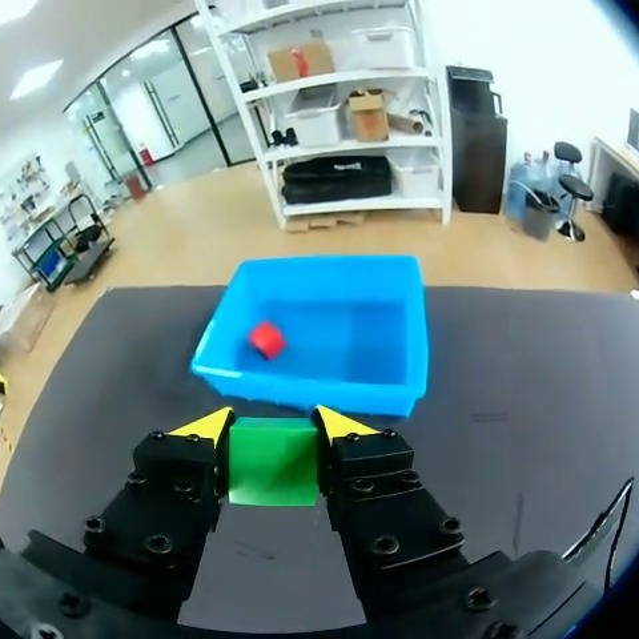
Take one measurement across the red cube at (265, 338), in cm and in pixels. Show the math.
Actual size ≈ 4.3 cm
Opposite edges: (254, 327), (280, 352)
Size in the image = sqrt((280 - 254)^2 + (352 - 327)^2) = 36 px
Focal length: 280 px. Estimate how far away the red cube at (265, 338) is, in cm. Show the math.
Depth = focal length * actual size / size in the image = 280 * 4.3 / 36 = 33.4 cm
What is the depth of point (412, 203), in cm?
149.7
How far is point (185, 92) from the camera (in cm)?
258.8
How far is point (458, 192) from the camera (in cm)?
148.6
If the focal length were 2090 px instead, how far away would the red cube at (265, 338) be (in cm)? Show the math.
Depth = focal length * actual size / size in the image = 2090 * 4.3 / 36 = 249.6 cm
